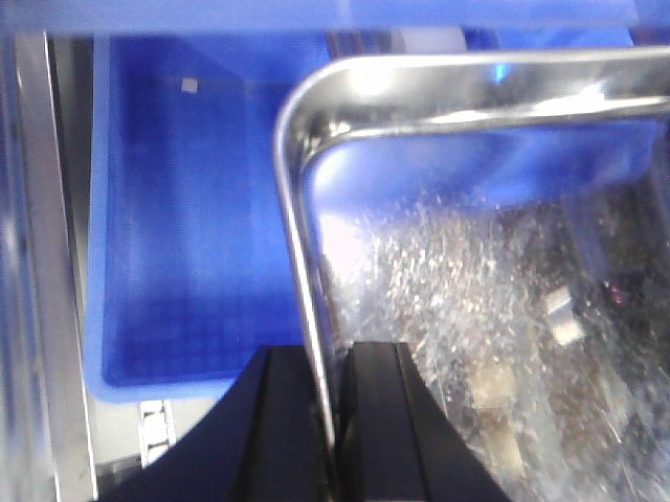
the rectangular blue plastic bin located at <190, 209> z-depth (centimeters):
65.0
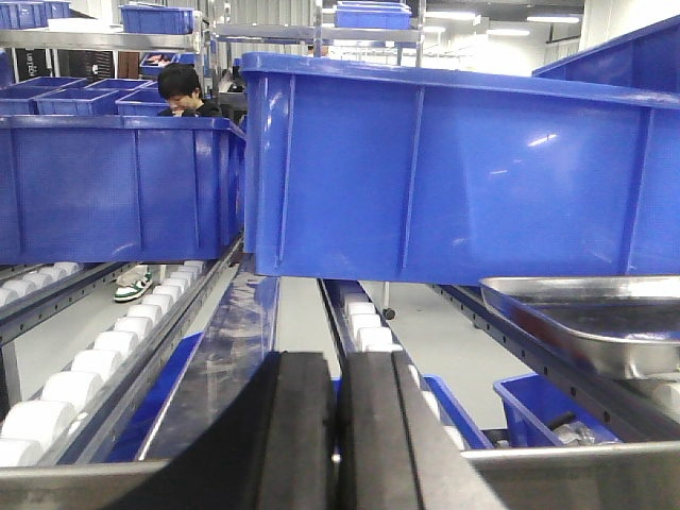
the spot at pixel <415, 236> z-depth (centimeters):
42.4
